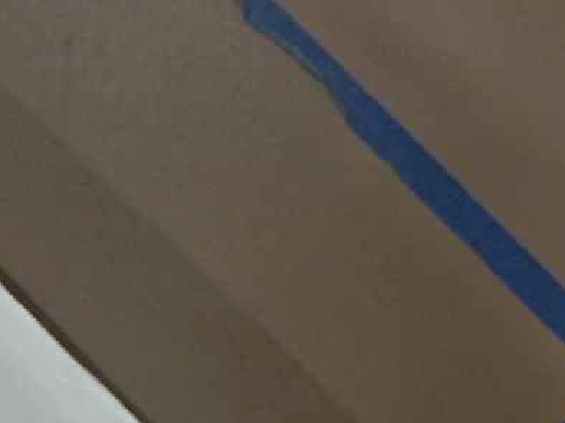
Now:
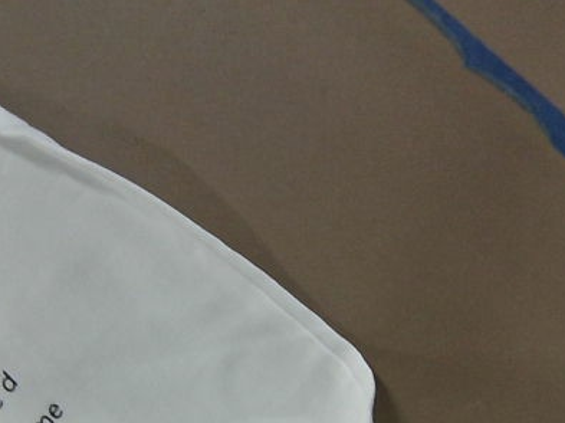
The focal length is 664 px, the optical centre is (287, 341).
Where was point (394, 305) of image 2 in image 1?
[147, 323]
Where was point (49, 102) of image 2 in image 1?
out of view
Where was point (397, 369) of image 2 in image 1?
[147, 407]
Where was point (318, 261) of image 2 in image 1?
[52, 259]
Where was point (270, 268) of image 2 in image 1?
out of view
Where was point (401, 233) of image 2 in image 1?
[160, 229]
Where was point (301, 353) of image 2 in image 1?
[19, 381]
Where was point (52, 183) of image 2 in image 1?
out of view
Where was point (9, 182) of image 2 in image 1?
out of view
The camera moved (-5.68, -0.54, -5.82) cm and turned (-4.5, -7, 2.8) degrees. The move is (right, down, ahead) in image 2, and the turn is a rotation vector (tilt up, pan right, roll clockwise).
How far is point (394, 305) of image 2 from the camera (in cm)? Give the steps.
Same point in image 1: (147, 323)
Lens distortion: small
With the camera's turn undone = (147, 323) rotated by (4.5, 7, -2.8) degrees = (228, 276)
Disparity in x = 228 - 394 = -166 px
Pixels from centre = 228 - 287 = -59 px
Depth = (focal length * move right - pixels from centre * move ahead) / disparity = (664 * (-5.68) - (-59) * (-5.82)) / (-166) = (-3771.52 - 343.38) / (-166) = -4114.9 / (-166) = 24.8 cm
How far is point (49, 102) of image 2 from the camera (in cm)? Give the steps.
Same point in image 1: out of view, so can't triangulate
Depth: about 27.3 cm
